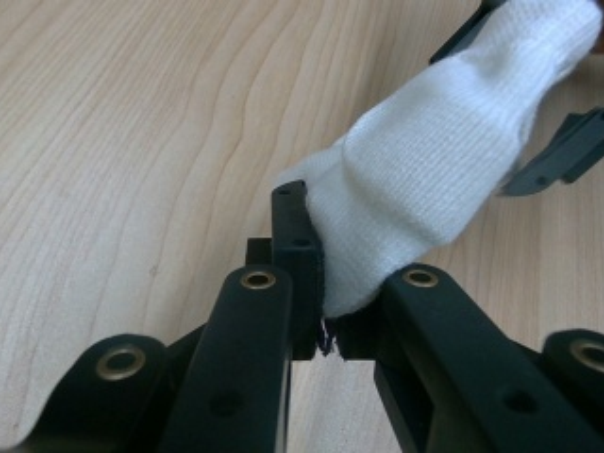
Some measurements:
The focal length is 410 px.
| farther from lens, the knit sock at (x=435, y=161) or the spot at (x=44, y=202) | spot at (x=44, y=202) |
| farther from lens, the spot at (x=355, y=87) or the spot at (x=140, y=240) | spot at (x=355, y=87) |
| farther from lens, the spot at (x=208, y=244) or the spot at (x=338, y=221) | spot at (x=208, y=244) |
| depth of the spot at (x=55, y=295) (cm) | 14.0 |
